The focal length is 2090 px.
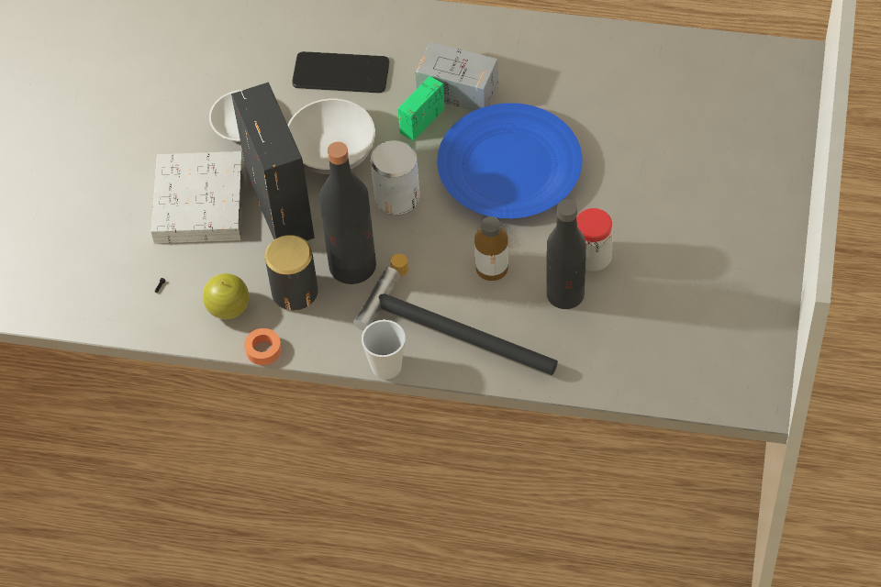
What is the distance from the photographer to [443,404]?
13.532 feet

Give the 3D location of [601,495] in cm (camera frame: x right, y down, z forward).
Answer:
(30.8, 38.7, 399.8)

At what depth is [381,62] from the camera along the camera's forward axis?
3.57 meters

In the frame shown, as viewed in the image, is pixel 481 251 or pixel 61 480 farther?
pixel 61 480

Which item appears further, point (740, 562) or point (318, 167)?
point (740, 562)

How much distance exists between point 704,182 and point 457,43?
1.667ft

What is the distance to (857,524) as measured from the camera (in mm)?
3943

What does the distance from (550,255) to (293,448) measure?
106.6cm

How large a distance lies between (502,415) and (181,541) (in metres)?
0.67

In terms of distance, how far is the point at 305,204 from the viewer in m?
3.30

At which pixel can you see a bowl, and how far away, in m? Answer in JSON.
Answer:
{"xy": [328, 128], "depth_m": 3.498}

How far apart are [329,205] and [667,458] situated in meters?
1.15

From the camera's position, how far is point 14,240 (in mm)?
3403

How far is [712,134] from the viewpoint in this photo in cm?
346.8

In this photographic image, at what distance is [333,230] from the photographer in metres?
3.21

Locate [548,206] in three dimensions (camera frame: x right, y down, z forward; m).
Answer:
(0.174, -0.140, 3.373)

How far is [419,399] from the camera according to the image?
4133 mm

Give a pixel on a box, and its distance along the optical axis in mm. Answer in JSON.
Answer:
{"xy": [198, 197], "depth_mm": 3395}
